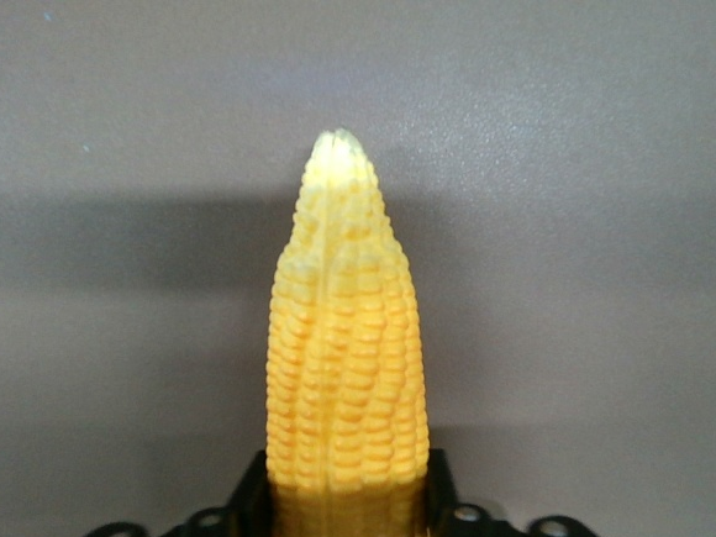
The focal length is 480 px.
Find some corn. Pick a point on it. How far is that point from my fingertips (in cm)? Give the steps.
Where the fingertips would meet: pixel (351, 472), depth: about 16.4 cm
Corn: pixel (348, 438), depth: about 12.1 cm
Ahead = object depth - fingertip depth = 12.1 - 16.4 = -4.3 cm
Right of the fingertips: about 0.2 cm
Down from the fingertips: about -2.4 cm
Distance = sqrt(ahead^2 + right^2 + down^2) = sqrt((-4.3)^2 + 0.2^2 + (-2.4)^2) = 4.9 cm
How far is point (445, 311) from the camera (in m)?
0.15
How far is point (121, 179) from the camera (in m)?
0.14
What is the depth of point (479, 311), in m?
0.15
